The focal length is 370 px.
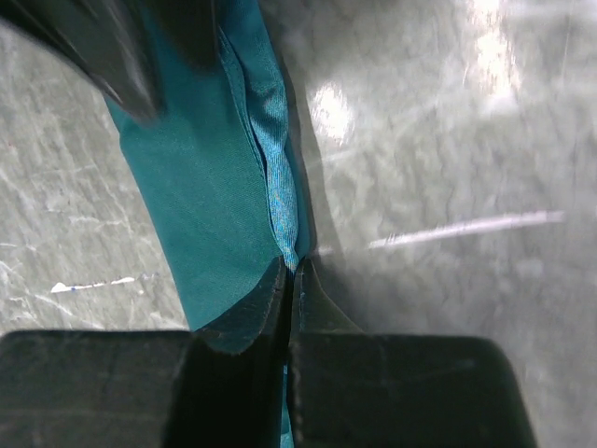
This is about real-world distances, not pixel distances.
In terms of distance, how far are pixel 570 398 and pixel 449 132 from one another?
99 mm

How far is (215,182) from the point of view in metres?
0.16

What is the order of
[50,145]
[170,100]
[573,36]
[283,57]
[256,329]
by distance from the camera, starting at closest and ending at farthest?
[256,329]
[573,36]
[283,57]
[170,100]
[50,145]

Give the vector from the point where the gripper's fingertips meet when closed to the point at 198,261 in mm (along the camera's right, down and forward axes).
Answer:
(-47, 1, 28)

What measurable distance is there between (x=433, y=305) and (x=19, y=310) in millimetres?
299

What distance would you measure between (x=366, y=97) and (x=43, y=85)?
18.8 centimetres

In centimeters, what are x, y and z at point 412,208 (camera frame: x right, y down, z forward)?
(3.8, -0.5, 13.2)

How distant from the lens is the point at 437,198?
0.13 metres

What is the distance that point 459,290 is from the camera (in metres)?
0.13

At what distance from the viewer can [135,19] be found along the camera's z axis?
9.1 centimetres

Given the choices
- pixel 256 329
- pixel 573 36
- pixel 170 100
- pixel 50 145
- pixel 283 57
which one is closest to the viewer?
pixel 256 329

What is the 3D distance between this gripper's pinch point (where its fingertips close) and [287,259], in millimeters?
14

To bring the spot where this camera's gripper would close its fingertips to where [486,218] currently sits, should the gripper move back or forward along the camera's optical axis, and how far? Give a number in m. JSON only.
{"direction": "back", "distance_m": 0.027}

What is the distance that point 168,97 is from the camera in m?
0.16

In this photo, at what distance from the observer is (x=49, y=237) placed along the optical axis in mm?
235

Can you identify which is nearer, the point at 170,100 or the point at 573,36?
the point at 573,36

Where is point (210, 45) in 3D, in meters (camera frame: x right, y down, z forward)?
(-0.034, -0.063, 0.131)

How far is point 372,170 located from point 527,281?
0.06 meters

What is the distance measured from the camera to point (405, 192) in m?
0.13

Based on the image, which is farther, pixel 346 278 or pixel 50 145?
pixel 50 145

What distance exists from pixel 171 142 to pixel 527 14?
0.468 feet

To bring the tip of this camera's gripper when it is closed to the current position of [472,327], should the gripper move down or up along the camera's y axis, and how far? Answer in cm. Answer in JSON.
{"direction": "down", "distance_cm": 2.0}

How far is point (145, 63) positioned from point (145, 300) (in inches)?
5.73

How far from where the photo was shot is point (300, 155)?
146mm

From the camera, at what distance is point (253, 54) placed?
13.9 centimetres

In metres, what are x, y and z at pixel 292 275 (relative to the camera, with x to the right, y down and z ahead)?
(-0.004, 0.018, 0.124)

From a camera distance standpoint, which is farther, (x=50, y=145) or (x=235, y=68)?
(x=50, y=145)
